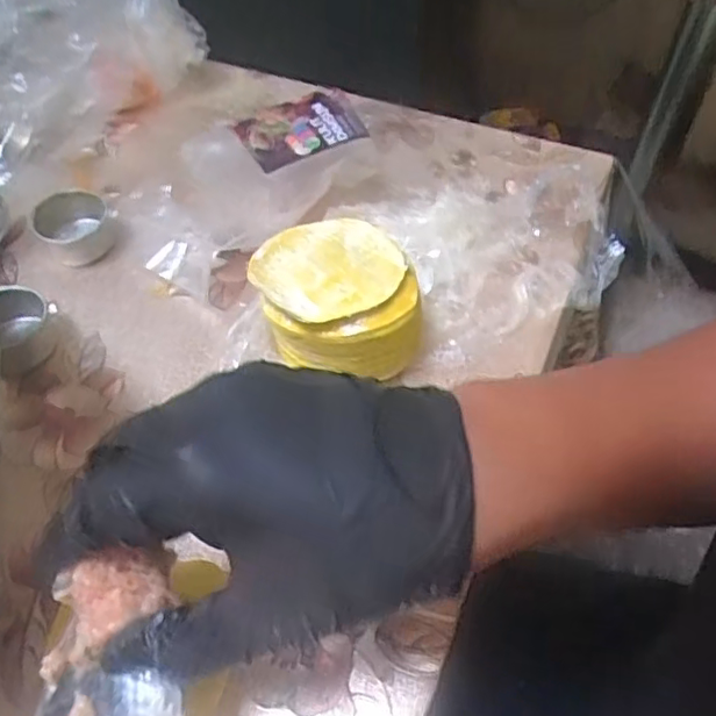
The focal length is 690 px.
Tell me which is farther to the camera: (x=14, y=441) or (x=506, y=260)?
(x=506, y=260)

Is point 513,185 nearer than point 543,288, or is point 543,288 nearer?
point 543,288

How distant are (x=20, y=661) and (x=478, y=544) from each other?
19.1 centimetres

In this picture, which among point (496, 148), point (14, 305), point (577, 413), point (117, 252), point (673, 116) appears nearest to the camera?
point (577, 413)

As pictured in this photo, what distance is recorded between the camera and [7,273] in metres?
0.40

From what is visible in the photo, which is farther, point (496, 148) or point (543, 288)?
point (496, 148)

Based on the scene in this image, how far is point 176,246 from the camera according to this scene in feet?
1.27

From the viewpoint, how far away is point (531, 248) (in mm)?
415

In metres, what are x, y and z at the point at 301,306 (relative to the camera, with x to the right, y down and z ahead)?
(-0.026, -0.024, 0.317)

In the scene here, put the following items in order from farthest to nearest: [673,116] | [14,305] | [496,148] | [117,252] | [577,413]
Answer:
[673,116] → [496,148] → [117,252] → [14,305] → [577,413]

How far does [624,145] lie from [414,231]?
6.184 ft

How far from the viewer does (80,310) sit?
1.256 ft

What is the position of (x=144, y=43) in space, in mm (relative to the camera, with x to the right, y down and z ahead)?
(-147, -217, 476)

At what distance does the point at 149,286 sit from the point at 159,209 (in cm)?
6.2

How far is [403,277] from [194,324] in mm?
121

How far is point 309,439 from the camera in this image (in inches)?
7.28

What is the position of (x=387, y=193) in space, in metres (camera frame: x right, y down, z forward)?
(0.018, -0.102, 0.429)

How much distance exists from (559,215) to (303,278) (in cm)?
19.4

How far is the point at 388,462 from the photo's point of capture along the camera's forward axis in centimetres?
18.4

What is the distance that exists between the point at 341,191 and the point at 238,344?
0.454 feet

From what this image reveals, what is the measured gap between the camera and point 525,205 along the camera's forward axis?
43.0 centimetres

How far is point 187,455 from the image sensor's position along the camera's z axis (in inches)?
7.00

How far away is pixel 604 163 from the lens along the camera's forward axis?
48.1 centimetres
